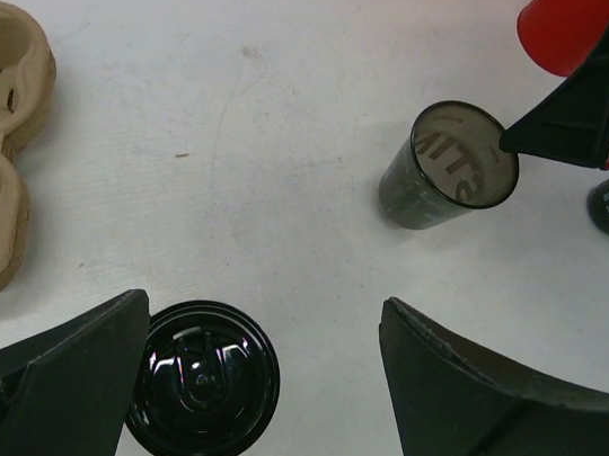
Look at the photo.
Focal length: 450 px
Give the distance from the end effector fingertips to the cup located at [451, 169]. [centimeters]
27.6 centimeters.

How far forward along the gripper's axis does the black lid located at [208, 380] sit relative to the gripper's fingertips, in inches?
1.2 inches.

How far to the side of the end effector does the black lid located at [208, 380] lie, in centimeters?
Left by 3.8 centimeters.

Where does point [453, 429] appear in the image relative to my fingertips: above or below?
Below.

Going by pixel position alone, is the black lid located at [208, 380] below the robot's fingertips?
Yes.

